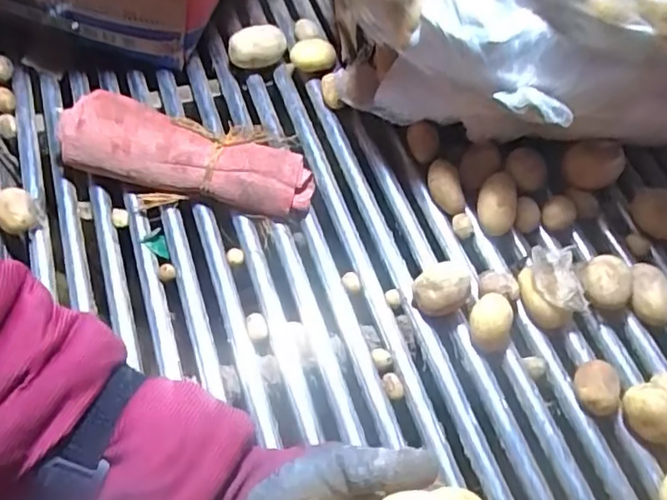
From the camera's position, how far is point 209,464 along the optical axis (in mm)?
344

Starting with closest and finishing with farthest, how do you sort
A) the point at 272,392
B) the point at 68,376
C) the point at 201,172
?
the point at 68,376 < the point at 272,392 < the point at 201,172

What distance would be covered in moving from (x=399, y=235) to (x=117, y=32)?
0.358m

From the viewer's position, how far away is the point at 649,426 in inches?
18.01

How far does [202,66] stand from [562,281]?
44.8 centimetres

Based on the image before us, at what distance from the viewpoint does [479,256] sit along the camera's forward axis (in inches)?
22.59

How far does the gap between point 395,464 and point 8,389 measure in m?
0.225

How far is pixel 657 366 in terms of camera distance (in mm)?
506

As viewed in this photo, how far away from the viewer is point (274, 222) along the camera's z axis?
0.552 meters

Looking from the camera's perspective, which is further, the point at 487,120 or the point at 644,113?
the point at 487,120

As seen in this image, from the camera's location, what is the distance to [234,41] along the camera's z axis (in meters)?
0.649

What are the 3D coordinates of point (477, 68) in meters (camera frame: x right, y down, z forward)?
(0.118, -0.148, 0.478)

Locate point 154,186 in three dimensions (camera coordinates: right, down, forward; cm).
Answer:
(-17.0, -6.0, 55.5)

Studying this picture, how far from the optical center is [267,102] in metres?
0.648

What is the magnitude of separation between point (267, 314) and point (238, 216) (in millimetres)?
104

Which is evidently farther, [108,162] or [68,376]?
[108,162]

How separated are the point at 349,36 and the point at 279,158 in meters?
0.211

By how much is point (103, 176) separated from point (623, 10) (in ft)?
1.503

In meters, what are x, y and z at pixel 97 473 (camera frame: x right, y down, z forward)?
(-0.136, 0.128, 0.333)

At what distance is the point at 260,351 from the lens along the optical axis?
1.652 feet

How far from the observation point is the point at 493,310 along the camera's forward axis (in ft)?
1.612

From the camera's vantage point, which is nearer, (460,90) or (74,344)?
(74,344)

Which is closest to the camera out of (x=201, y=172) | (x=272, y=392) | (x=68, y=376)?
(x=68, y=376)
